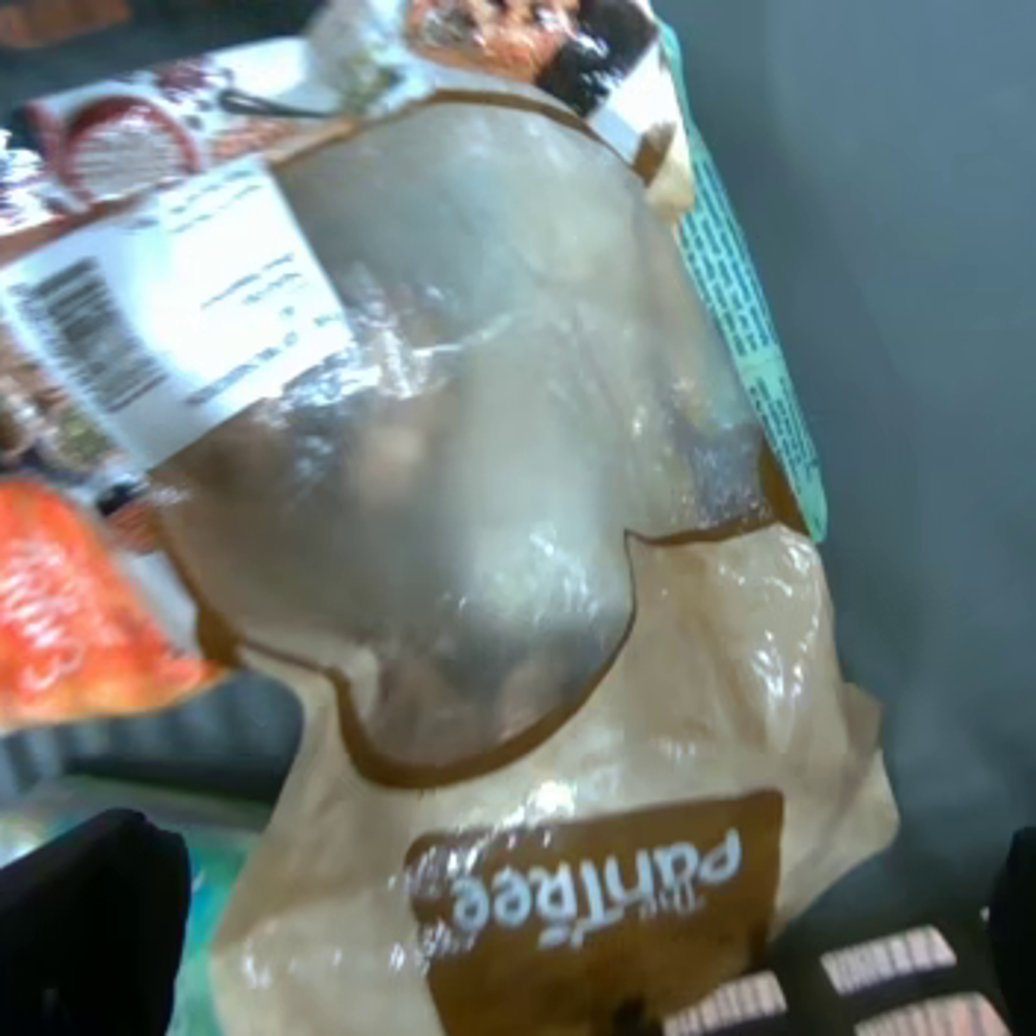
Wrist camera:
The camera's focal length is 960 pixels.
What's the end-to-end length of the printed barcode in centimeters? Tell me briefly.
At its longest, the printed barcode measures roughly 2.3 centimetres.
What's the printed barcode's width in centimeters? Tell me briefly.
Measured across, the printed barcode comes to 1.2 centimetres.
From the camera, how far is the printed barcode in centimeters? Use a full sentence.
The distance from the camera to the printed barcode comes out to 15.5 centimetres.
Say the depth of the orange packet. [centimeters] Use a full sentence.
In this image, the depth of the orange packet is roughly 19.0 centimetres.
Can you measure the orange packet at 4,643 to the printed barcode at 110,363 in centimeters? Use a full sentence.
In the real scene, the orange packet at 4,643 and the printed barcode at 110,363 are separated by 7.2 centimetres, point to point.
